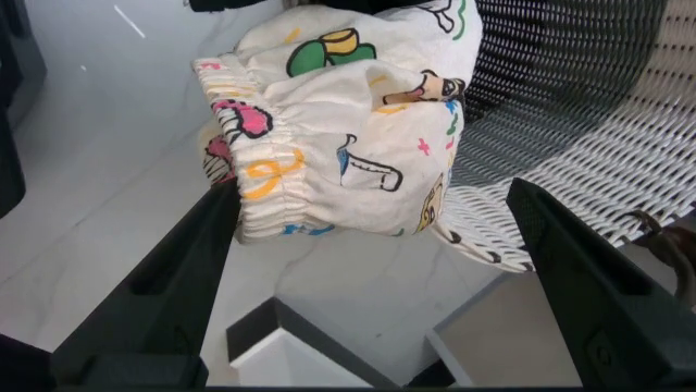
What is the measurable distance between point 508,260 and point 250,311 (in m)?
0.73

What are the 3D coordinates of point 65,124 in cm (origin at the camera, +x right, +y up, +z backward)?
(-42.3, 10.5, -52.3)

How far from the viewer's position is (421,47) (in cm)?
16.4

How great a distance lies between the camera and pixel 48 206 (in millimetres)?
573

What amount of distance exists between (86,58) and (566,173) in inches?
25.94

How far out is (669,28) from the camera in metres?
0.41

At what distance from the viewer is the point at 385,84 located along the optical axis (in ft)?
0.49

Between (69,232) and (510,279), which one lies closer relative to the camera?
(69,232)

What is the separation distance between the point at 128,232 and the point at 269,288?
0.33 m

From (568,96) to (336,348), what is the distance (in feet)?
2.78

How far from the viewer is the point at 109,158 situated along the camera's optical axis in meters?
0.57

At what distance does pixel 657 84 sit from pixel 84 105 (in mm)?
790

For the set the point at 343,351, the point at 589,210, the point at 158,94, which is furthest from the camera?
the point at 343,351

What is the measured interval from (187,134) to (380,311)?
0.74 m

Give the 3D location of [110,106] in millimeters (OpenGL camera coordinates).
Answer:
(-360, 134, -530)

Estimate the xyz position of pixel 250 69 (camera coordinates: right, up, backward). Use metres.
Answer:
(-0.039, 0.052, -0.145)

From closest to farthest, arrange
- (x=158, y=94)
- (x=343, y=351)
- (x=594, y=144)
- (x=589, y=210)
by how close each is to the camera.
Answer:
(x=589, y=210) → (x=594, y=144) → (x=158, y=94) → (x=343, y=351)

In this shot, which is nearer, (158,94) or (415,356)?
(158,94)

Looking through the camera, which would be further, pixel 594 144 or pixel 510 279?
pixel 510 279

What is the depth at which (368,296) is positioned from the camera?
3.240ft

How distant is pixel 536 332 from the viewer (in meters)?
1.04

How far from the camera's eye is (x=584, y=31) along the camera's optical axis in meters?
0.48

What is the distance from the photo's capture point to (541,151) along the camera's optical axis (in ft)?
1.54
